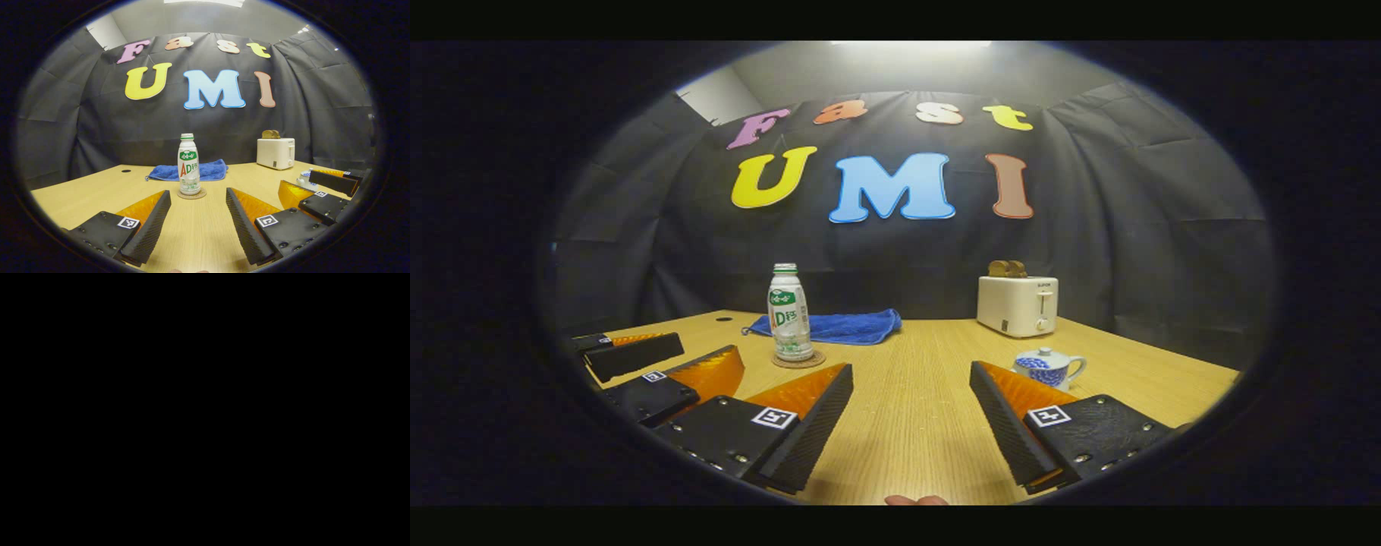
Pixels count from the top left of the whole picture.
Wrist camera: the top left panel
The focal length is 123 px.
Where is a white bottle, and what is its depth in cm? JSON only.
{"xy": [189, 165], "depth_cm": 33.9}
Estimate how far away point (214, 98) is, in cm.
68.5
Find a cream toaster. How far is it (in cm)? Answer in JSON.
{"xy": [276, 152], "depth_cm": 52.6}
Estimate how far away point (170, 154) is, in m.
0.708
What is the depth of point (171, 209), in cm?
27.0
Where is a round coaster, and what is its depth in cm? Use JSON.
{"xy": [195, 197], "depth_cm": 33.6}
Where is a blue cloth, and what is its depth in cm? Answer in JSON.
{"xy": [206, 171], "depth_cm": 53.8}
